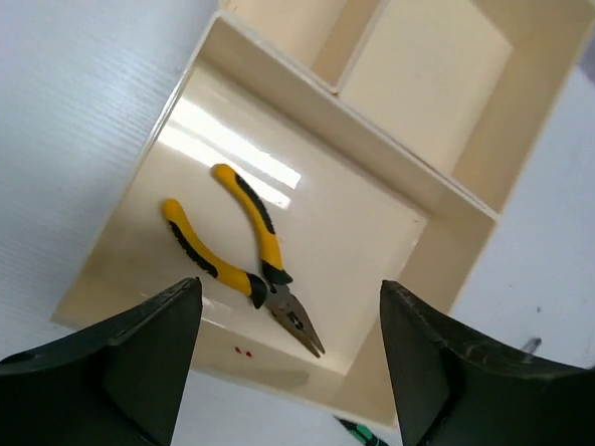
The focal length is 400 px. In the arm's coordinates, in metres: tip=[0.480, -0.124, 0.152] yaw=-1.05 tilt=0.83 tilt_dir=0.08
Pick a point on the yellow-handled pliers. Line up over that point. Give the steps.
Yellow-handled pliers: at (233, 276)
Where the gripper would land: (214, 242)
Error right in the image: about 0.009 m
Error up in the image: about -0.022 m
Image right, in the arm's axes = (cos(yaw), sin(yaw)) = (cos(-1.05), sin(-1.05)) = (0.498, -0.867)
Image up, in the arm's axes = (-sin(yaw), cos(yaw)) = (0.867, 0.498)
Move = error right * image right + error up * image up = 0.009 * (0.498, -0.867) + (-0.022) * (0.867, 0.498) = (-0.015, -0.019) m
Target = tip + move = (0.480, -0.124) + (-0.015, -0.019) = (0.465, -0.143) m
Distance to move = sqrt((-0.015)^2 + (-0.019)^2) = 0.024 m
Lined up to begin with (within 0.02 m)? 0.024 >= 0.02, so no
